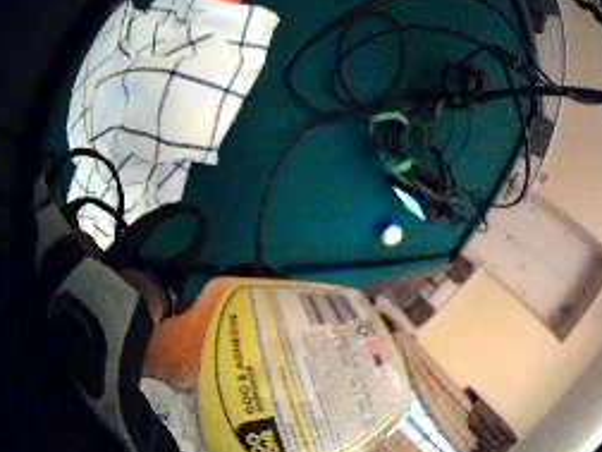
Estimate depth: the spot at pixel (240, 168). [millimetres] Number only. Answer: 251
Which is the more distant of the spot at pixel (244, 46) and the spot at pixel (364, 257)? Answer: spot at pixel (364, 257)
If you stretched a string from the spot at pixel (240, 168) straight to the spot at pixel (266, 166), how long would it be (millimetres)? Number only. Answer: 37
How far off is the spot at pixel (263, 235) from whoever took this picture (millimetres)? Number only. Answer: 333
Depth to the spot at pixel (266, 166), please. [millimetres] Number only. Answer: 260
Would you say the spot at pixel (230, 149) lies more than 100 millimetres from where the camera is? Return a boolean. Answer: True
